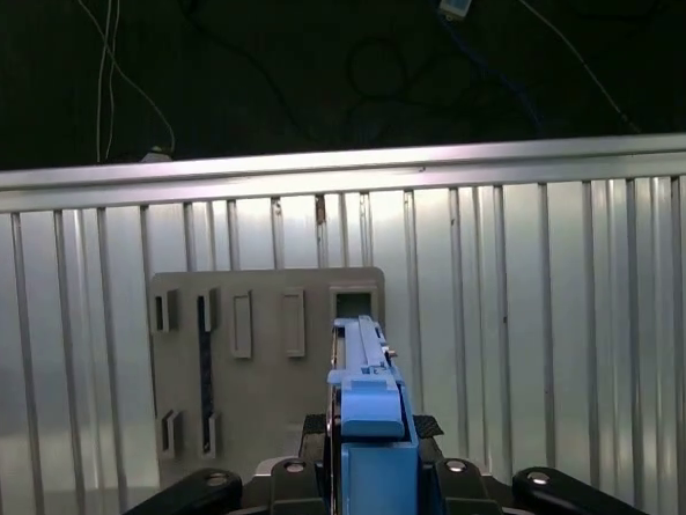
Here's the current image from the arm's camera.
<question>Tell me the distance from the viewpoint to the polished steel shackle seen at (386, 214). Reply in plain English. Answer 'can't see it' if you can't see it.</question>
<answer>can't see it</answer>
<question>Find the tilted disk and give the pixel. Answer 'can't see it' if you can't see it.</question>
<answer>can't see it</answer>
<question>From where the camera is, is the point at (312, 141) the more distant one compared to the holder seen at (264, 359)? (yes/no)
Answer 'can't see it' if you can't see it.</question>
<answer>yes</answer>
